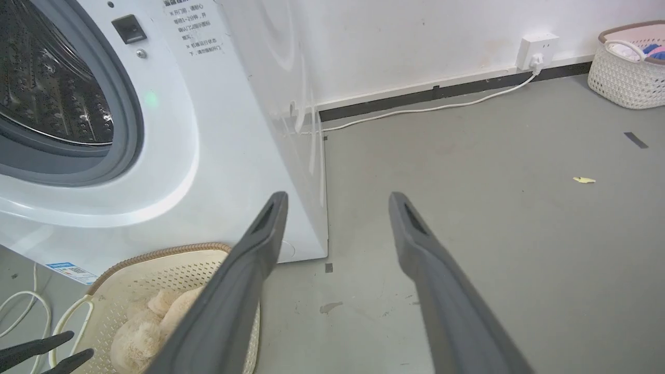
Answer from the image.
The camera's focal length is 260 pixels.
**Taking depth into account, what's the distance between the spot at (157, 226) and the spot at (266, 358) in mm? Roughly is fine.**
About 304 millimeters.

**What's the distance from my viewpoint to the spot at (242, 184) in mm? Roughly is fine.**
About 356 millimeters.

**Determine whether the spot at (190, 19) or the spot at (266, 358) is closer to the camera.**
The spot at (190, 19).

**What's the distance to the spot at (508, 116) from the camera position in mm? Roughly is fine.**
About 752 millimeters.

**how far is the spot at (508, 116) from the spot at (190, 19) in real life
Report lengths in mm. Roughly is fine.**
About 851 millimeters.

